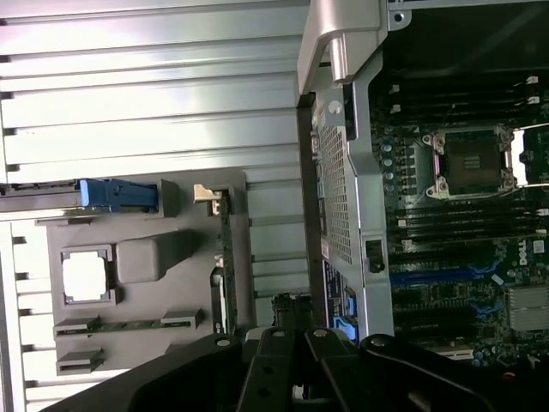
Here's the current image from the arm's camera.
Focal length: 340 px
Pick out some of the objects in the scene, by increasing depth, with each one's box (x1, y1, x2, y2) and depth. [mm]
- blue plastic connector: [346, 291, 358, 317]; 226 mm
- blue plastic connector: [334, 317, 359, 343]; 236 mm
- blue plastic connector: [79, 179, 159, 212]; 241 mm
- blue plastic connector: [389, 268, 486, 287]; 352 mm
- gray component tray: [60, 245, 121, 310]; 353 mm
- green computer motherboard: [371, 73, 549, 367]; 353 mm
- gray component tray: [47, 169, 255, 370]; 366 mm

